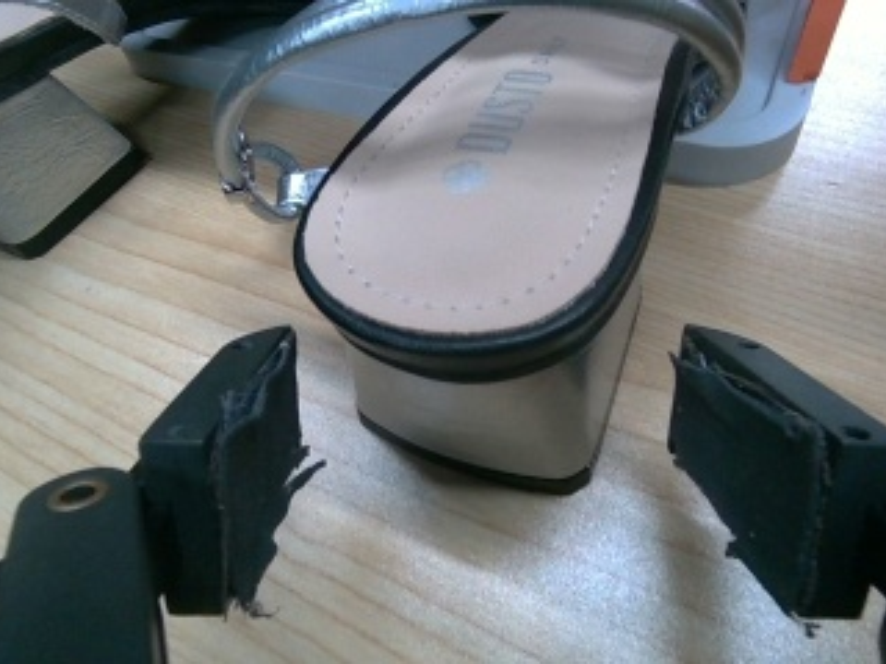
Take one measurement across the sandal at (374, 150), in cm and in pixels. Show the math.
Actual size ≈ 7.0 cm
Edges: (221, 93), (641, 251)
Size in pixels = √((641 − 221)² + (251 − 93)²) = 449 px
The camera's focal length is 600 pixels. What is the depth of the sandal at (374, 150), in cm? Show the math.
Depth = focal length × actual size / size in pixels = 600 × 7.0 / 449 = 9.4 cm
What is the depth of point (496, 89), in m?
0.11
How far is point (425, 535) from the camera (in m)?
0.12
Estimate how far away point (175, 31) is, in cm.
22.2
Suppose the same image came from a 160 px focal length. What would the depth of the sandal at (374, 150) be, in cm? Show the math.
Depth = focal length × actual size / size in pixels = 160 × 7.0 / 449 = 2.5 cm
